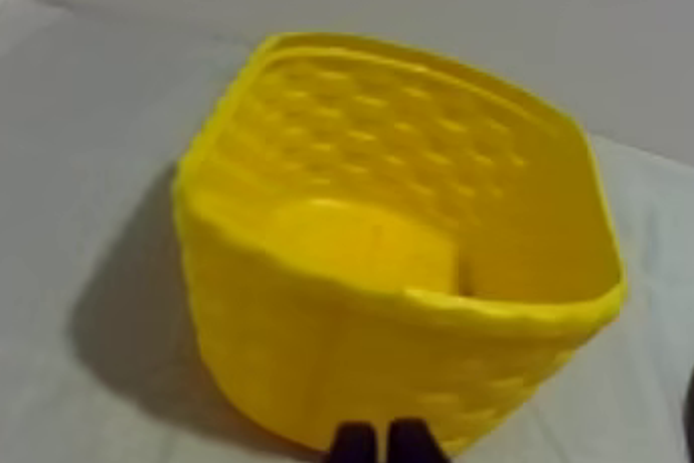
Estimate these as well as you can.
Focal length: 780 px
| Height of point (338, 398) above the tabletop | 1.9 inches |
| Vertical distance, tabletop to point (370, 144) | 1.8 inches |
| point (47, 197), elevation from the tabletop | 0.0 inches |
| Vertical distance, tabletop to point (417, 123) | 2.6 inches |
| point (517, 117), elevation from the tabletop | 3.6 inches |
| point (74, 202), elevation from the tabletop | 0.0 inches |
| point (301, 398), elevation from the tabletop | 1.6 inches |
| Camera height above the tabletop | 11.0 inches |
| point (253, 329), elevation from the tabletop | 2.8 inches |
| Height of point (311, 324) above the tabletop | 3.5 inches |
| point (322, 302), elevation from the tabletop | 3.9 inches |
